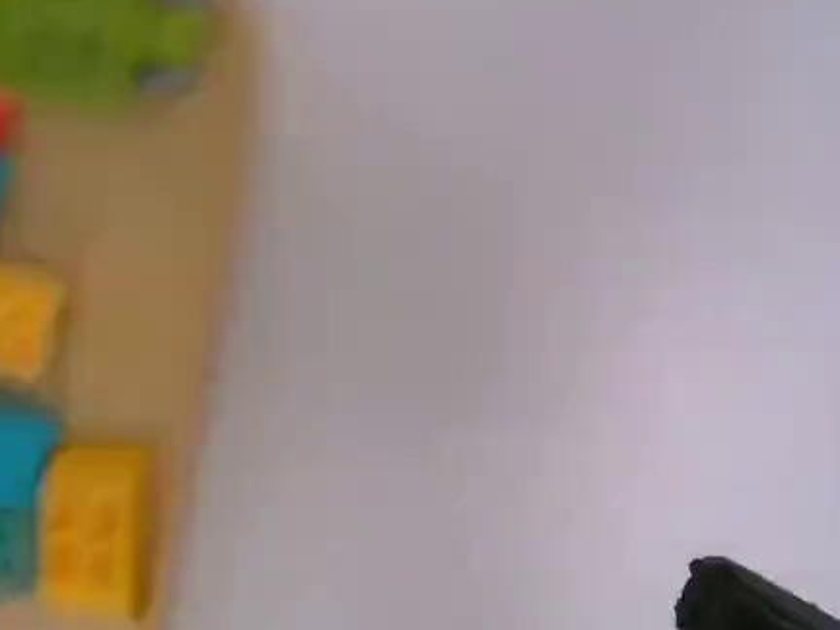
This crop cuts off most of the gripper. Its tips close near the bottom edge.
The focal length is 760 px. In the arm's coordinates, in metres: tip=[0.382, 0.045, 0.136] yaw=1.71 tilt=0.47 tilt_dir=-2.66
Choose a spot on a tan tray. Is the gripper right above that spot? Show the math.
Tan tray: pixel (179, 203)
Spot straight below the gripper: (397, 420)
Offset right in the image ≈ -0.074 m
Offset up in the image ≈ 0.075 m
Image right, in the arm's axes = (cos(yaw), sin(yaw)) = (cos(1.71), sin(1.71)) = (-0.139, 0.990)
Image up, in the arm's axes = (-sin(yaw), cos(yaw)) = (-0.990, -0.139)
Move = offset right × image right + offset up × image up = -0.074 × (-0.139, 0.990) + 0.075 × (-0.990, -0.139) = (-0.064, -0.084) m
Target = tip + move = (0.382, 0.045) + (-0.064, -0.084) = (0.318, -0.039) m
Distance to move = √((-0.064)² + (-0.084)²) = 0.106 m
Lined up (within 0.02 m)? 0.106 ≥ 0.02, so no
